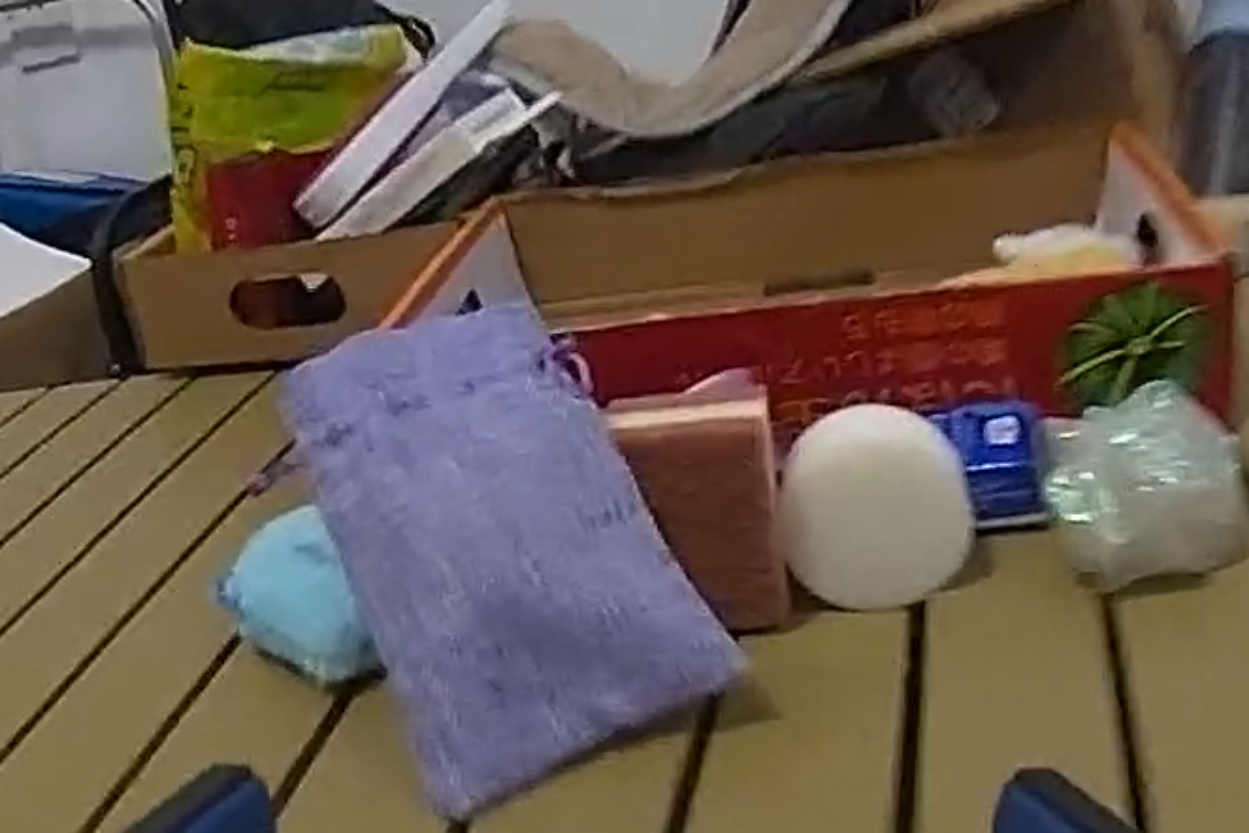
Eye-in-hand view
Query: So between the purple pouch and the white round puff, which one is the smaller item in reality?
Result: the white round puff
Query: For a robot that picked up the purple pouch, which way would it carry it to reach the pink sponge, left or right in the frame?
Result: right
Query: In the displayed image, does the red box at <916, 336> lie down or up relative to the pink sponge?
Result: up
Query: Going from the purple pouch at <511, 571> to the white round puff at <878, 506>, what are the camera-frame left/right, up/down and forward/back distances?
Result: right by 10.9 cm, up by 1.7 cm and forward by 4.5 cm
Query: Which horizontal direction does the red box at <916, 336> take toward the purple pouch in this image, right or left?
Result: left
